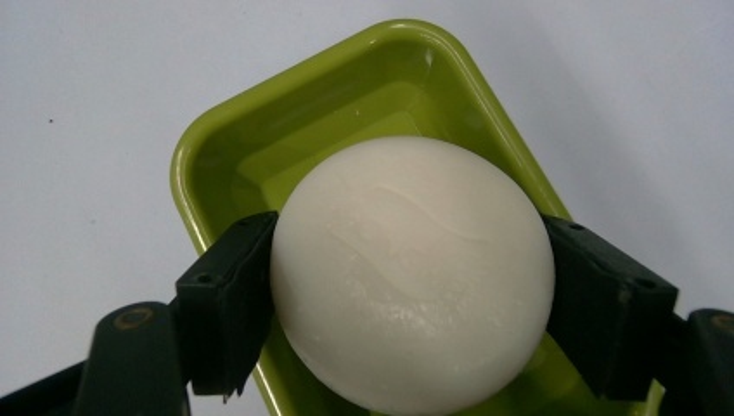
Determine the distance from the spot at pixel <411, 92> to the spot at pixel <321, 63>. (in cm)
3.3 centimetres
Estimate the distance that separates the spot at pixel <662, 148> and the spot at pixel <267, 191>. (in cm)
13.9 centimetres
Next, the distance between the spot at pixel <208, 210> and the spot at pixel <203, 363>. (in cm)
5.1 centimetres
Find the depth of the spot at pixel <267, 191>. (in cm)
13.0 centimetres
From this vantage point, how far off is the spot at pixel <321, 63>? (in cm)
10.6 centimetres
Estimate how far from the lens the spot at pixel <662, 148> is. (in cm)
13.1 centimetres
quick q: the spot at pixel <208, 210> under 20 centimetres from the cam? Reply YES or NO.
YES
